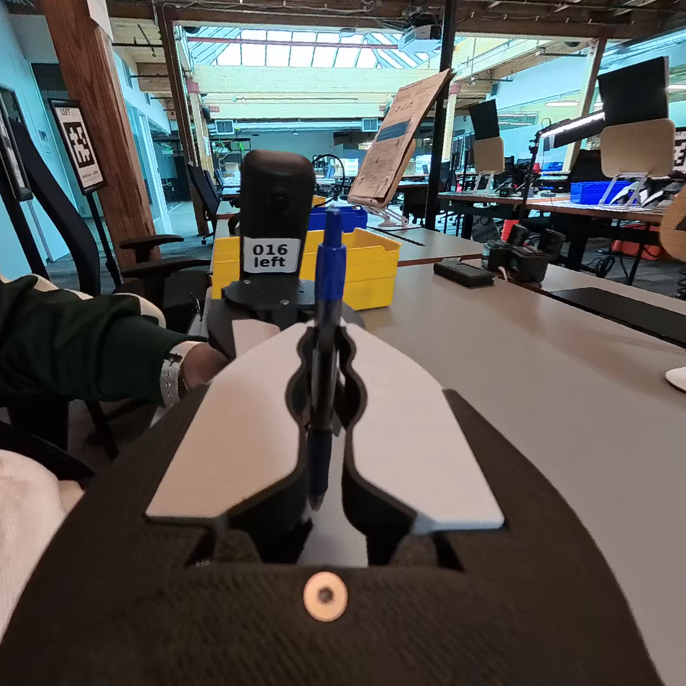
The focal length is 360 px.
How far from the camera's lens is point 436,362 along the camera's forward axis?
17.03 inches

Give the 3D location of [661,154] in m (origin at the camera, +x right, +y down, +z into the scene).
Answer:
(1.350, -0.801, 1.617)

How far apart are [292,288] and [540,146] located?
2395 millimetres

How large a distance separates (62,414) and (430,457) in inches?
18.36

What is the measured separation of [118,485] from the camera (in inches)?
2.63

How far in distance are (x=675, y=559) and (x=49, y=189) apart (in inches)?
53.28

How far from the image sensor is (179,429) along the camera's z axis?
8.0 cm

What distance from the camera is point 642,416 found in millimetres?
337

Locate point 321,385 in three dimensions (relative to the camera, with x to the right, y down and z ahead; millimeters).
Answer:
(-9, 17, 141)

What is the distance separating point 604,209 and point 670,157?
0.899 feet

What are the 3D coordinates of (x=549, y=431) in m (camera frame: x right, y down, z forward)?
(0.177, 0.078, 0.319)

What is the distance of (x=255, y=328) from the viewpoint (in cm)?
20.3

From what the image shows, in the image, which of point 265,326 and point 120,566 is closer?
point 120,566

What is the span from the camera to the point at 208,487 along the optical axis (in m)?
0.068

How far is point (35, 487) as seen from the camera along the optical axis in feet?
0.760

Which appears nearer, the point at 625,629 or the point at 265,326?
the point at 625,629

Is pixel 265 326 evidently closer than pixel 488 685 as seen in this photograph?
No

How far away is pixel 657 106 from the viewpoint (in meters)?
1.547

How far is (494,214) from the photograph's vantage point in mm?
2622

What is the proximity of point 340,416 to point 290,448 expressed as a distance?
0.287ft

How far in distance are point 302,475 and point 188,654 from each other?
0.034m
